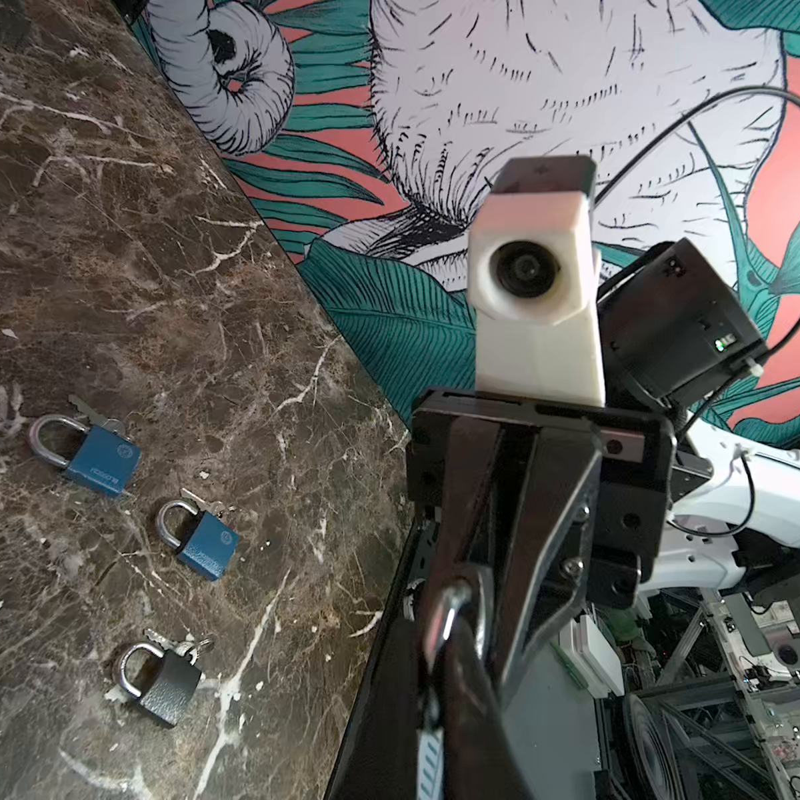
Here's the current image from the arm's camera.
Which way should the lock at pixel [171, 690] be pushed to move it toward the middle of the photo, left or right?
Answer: Right
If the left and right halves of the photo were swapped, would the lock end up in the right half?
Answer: Yes
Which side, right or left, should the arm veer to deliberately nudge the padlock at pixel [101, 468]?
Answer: Left
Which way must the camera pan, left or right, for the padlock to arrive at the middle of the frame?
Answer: Left
